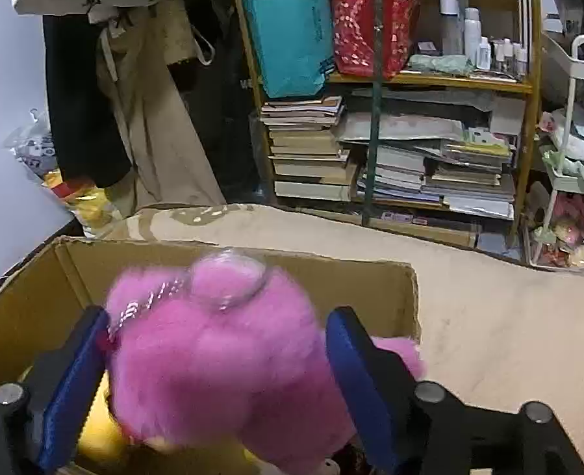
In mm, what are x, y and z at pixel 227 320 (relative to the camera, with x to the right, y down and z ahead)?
(-17, 22, 103)

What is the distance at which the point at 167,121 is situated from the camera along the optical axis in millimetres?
939

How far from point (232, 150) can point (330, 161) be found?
0.28m

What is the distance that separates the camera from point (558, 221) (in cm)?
84.8

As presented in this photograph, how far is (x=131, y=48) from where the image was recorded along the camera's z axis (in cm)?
80.6

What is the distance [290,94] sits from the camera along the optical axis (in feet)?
2.93

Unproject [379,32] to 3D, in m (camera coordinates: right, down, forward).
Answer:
(0.188, -0.399, 0.714)

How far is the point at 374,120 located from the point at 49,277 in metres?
0.70

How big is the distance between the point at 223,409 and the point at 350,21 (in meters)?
0.85

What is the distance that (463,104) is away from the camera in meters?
0.86

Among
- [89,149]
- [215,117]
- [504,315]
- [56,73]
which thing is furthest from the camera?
[215,117]

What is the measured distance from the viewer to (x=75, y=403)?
7.6 cm

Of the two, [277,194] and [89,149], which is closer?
[89,149]

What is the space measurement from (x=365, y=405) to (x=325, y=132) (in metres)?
0.91

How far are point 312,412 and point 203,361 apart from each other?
0.04 meters

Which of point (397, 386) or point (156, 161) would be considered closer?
point (397, 386)

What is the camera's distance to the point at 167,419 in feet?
0.31

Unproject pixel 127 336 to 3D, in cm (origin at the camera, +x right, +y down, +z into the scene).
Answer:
(-4.2, 2.7, 9.7)

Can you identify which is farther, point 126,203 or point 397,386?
point 126,203

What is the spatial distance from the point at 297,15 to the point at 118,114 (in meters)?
0.49

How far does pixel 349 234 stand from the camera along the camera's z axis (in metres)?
0.42

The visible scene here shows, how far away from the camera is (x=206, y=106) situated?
3.343ft

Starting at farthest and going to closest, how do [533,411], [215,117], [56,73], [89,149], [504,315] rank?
[215,117], [89,149], [56,73], [504,315], [533,411]
